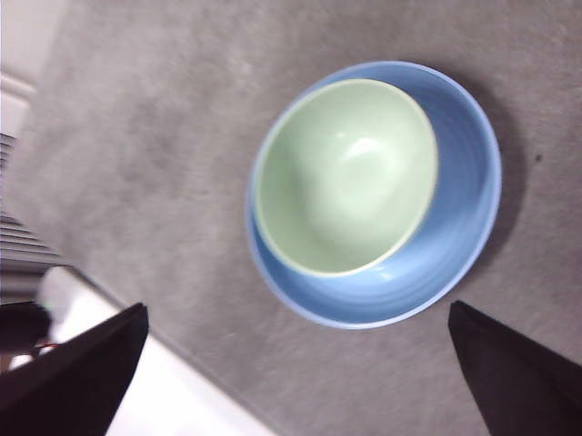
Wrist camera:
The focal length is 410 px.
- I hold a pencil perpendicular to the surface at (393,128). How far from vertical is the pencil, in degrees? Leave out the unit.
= 59
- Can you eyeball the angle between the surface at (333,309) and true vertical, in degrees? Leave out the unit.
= 38
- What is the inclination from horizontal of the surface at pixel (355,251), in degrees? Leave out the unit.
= 57
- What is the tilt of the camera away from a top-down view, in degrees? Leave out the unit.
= 35
